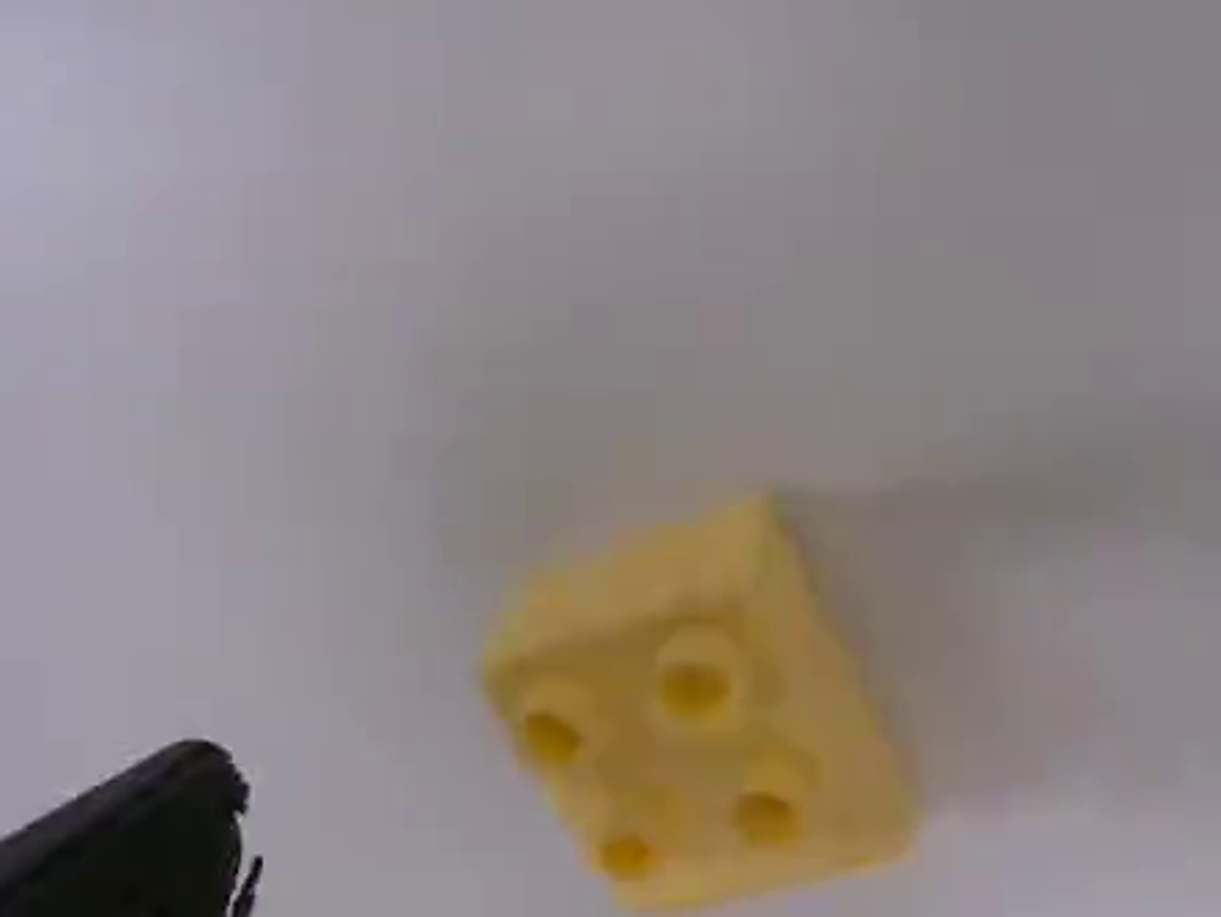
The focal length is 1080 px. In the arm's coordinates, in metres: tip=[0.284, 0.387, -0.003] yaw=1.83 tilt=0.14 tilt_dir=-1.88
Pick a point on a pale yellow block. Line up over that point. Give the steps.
Pale yellow block: at (669, 677)
Where the gripper would land: (768, 722)
Offset right in the image ≈ -0.010 m
Offset up in the image ≈ 0.004 m
Image right, in the arm's axes = (cos(yaw), sin(yaw)) = (cos(1.83), sin(1.83)) = (-0.256, 0.967)
Image up, in the arm's axes = (-sin(yaw), cos(yaw)) = (-0.967, -0.256)
Move = offset right × image right + offset up × image up = -0.010 × (-0.256, 0.967) + 0.004 × (-0.967, -0.256) = (-0.001, -0.011) m
New position = tip + move = (0.284, 0.387) + (-0.001, -0.011) = (0.283, 0.376) m
Length of the move = √((-0.001)² + (-0.011)²) = 0.011 m
Lined up to begin with (within 0.02 m)? 0.011 < 0.02, so yes
